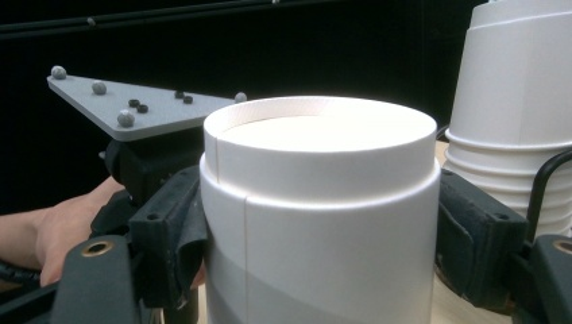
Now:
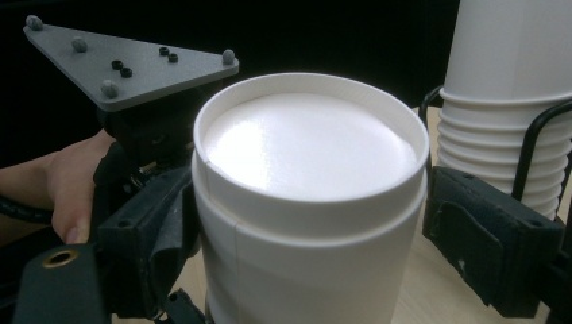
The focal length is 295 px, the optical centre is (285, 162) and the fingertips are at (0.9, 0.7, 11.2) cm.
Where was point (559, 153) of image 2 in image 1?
[568, 198]
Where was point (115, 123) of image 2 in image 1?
[124, 159]
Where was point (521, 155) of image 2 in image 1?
[531, 200]
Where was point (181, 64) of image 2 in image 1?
[195, 104]
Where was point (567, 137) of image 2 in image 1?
out of view
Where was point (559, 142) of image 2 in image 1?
[568, 188]
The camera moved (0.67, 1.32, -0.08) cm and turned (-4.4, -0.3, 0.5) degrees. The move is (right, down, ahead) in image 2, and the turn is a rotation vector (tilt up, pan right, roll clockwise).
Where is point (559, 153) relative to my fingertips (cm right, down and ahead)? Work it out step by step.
Match in image 1: (568, 198)
Lens distortion: small
Corrected for the turn = (568, 198) rotated by (4.4, 0.3, -0.5) degrees = (569, 173)
Disparity in y = 173 - 153 = 20 px
Pixels from centre = 173 - 162 = 11 px
Depth = (focal length × move down - pixels from centre × move ahead) / disparity = (295 × 1.32 - 11 × (-0.08)) / 20 = (389.4 - (-0.88)) / 20 = 390.28 / 20 = 19.5 cm
Right of the camera ≈ 18.3 cm
Down from the camera ≈ -0.6 cm
From the fingertips = (right, down, depth) - fingertips = (18.3, -0.6, 19.5) - (0.9, 0.7, 11.2) = (17.4, -1.3, 8.3) cm
Between the fingers? no
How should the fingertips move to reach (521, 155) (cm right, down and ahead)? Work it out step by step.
Match in image 1: (531, 200)
Lens distortion: small
Corrected for the turn = (531, 200) rotated by (4.4, 0.3, -0.5) degrees = (532, 175)
Disparity in y = 175 - 155 = 20 px
Pixels from centre = 175 - 162 = 13 px
Depth = (focal length × move down - pixels from centre × move ahead) / disparity = (295 × 1.32 - 13 × (-0.08)) / 20 = (389.4 - (-1.04)) / 20 = 390.44 / 20 = 19.5 cm
Right of the camera ≈ 15.8 cm
Down from the camera ≈ -0.4 cm
From the fingertips = (right, down, depth) - fingertips = (15.8, -0.4, 19.5) - (0.9, 0.7, 11.2) = (14.9, -1.1, 8.3) cm
Between the fingers? no
